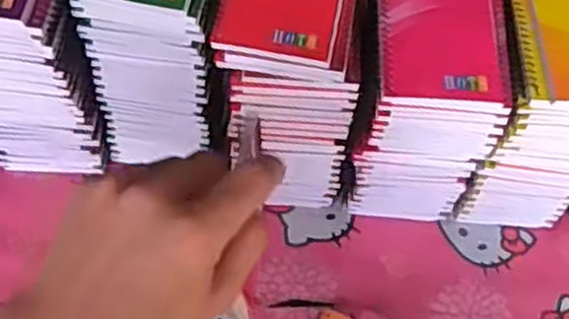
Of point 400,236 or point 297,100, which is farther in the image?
point 400,236

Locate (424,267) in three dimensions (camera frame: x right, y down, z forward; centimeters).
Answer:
(12.2, 9.4, 66.8)

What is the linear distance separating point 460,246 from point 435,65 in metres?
0.224

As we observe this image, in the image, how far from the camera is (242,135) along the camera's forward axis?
0.568m

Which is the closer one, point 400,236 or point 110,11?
point 110,11

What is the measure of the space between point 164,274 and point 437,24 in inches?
11.86

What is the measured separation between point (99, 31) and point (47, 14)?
0.153ft

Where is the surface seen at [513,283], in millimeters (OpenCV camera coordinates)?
(199, 108, 664)

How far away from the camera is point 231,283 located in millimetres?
355

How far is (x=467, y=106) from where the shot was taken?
20.18 inches

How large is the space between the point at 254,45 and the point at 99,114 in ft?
0.629

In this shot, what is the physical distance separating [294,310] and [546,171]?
0.770 ft

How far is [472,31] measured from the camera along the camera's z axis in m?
0.532

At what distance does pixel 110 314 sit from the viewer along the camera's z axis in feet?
1.070

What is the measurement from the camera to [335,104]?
0.549m

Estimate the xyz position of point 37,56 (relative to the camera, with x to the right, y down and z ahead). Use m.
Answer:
(-0.172, -0.072, 0.542)

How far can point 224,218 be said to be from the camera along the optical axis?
329 millimetres

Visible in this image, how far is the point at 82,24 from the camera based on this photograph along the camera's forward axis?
21.67 inches

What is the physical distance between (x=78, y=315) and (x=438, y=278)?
403 millimetres

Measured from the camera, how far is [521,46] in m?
0.544
